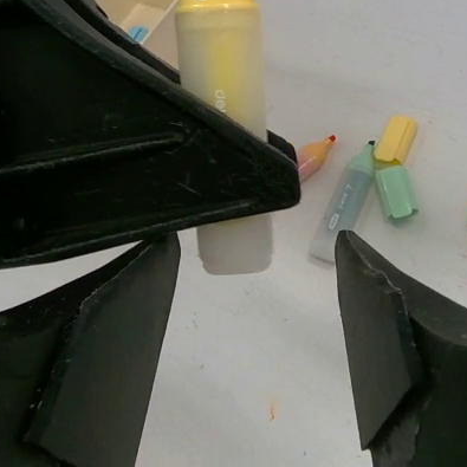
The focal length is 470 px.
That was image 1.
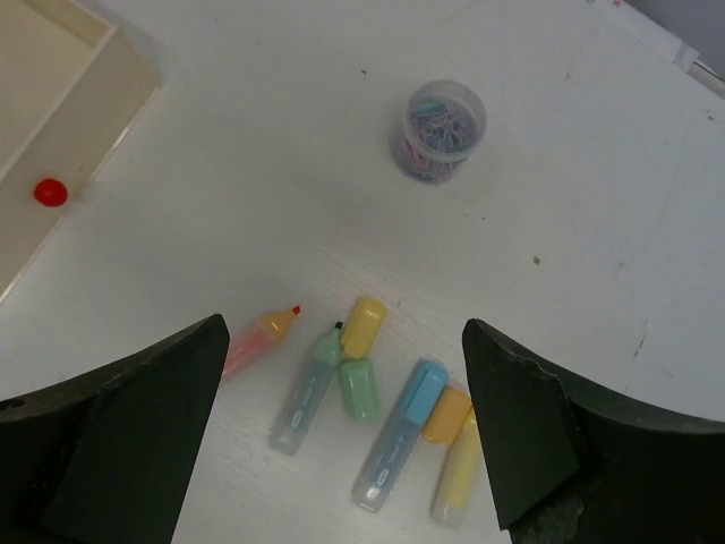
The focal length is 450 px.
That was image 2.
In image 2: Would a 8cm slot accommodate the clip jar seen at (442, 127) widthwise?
Yes
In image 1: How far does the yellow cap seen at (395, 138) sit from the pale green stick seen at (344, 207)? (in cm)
Just about 7cm.
